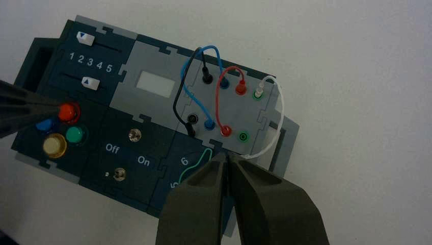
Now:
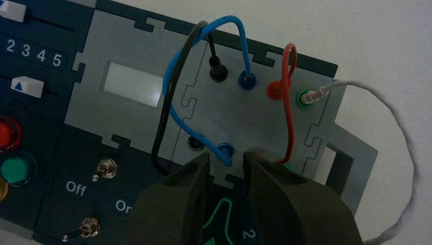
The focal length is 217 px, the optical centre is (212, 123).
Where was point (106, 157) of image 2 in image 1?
[134, 128]
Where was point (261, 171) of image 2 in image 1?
on the gripper
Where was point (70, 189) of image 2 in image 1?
[108, 149]
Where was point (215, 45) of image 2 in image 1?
[206, 63]
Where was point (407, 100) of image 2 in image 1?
[332, 107]
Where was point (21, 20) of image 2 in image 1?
[90, 44]
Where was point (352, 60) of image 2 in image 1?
[297, 80]
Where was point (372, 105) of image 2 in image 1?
[310, 109]
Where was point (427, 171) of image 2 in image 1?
[347, 154]
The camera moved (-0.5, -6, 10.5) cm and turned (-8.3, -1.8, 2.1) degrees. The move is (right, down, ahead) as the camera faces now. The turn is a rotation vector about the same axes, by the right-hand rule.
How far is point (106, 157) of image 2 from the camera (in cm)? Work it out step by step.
In image 1: (134, 128)
Lens distortion: small
With the camera's turn undone = (134, 128) rotated by (8.3, 1.8, -2.1) degrees = (141, 99)
Parallax in y = 99 - 157 = -58 px
Pixels from centre = 99 - 123 = -24 px
Depth = (focal length × move down - pixels from centre × move ahead) / parallax = (217 × (-6) - (-24) × 10.5) / (-58) = (-1302 - (-252)) / (-58) = -1050 / (-58) = 18.1 cm
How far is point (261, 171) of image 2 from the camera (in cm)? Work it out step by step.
In image 1: it moves with the camera, so can't triangulate
Estimated depth ≈ 10.2 cm
